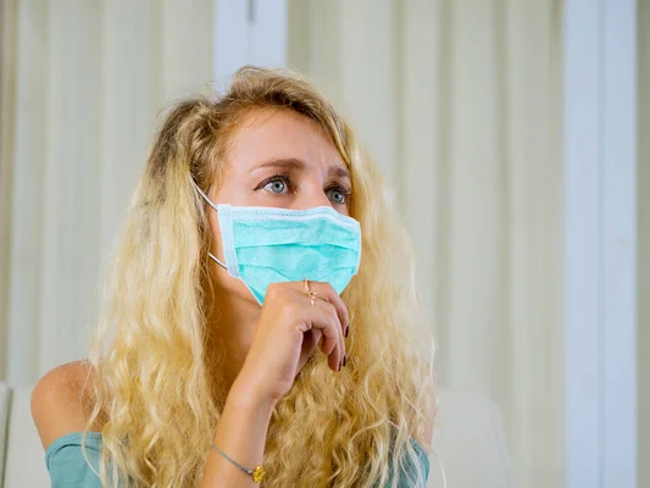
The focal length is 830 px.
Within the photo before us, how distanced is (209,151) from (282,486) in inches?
23.2

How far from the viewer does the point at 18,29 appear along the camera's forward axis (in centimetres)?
244

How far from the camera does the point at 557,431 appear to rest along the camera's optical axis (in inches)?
101

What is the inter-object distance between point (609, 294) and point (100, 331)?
68.2 inches

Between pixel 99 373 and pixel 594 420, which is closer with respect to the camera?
pixel 99 373

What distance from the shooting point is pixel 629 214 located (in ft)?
8.66

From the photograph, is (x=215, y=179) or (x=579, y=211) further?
(x=579, y=211)

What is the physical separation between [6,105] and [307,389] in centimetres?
142

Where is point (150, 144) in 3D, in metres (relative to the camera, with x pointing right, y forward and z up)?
(-0.33, 1.56, 0.19)

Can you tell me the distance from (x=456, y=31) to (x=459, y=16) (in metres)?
0.05

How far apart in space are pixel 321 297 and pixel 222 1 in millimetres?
1490

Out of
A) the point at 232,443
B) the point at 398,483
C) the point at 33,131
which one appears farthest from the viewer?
the point at 33,131

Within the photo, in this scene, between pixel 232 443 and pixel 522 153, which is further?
pixel 522 153

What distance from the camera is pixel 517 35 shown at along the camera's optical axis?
2617mm

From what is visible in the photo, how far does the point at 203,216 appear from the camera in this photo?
1.41 m

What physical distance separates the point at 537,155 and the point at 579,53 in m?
0.38

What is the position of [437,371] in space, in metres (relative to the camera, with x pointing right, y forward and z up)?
(0.34, 2.51, -0.39)

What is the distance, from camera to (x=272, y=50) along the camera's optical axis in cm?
253

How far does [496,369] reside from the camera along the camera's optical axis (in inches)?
99.8

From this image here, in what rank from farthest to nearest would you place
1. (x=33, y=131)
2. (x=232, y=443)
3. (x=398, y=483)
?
(x=33, y=131) > (x=398, y=483) > (x=232, y=443)

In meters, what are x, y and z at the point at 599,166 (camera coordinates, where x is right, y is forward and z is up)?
(0.87, 2.64, 0.25)

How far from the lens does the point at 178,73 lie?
2445 millimetres

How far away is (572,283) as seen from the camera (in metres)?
2.59
